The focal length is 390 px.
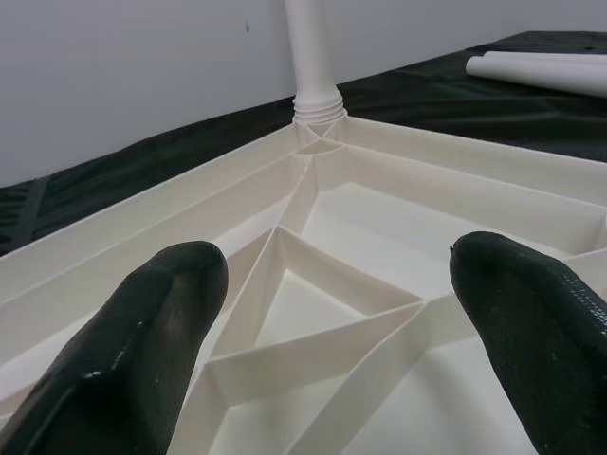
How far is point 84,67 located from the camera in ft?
1.417

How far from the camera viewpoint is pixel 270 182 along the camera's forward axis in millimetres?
328

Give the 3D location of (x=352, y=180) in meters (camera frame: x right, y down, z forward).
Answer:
(0.040, -0.041, 0.342)

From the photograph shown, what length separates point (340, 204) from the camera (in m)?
0.322

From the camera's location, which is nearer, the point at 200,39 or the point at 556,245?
the point at 556,245

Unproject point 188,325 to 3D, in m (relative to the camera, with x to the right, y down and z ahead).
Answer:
(-0.024, 0.020, 0.079)

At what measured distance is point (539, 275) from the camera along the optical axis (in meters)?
0.072

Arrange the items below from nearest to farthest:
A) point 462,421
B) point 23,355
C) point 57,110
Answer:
point 462,421, point 23,355, point 57,110

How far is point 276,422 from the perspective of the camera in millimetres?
169

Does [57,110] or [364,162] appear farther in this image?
[57,110]

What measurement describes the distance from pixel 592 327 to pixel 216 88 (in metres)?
0.512

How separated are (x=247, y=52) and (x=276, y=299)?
38.3 centimetres

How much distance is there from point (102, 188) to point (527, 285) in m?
0.450

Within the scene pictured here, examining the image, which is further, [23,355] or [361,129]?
[361,129]

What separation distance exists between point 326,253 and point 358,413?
8.8 centimetres

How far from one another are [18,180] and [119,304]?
0.499 meters

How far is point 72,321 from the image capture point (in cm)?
23.5

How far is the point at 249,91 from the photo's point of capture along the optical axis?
1.716 feet

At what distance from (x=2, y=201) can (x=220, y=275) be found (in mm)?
460

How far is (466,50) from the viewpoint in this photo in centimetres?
67.9

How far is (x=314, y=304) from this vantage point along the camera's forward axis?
0.748ft

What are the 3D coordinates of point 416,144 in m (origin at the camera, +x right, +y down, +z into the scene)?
(0.094, -0.071, 0.332)

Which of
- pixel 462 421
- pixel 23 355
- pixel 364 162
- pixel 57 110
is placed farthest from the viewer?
pixel 57 110
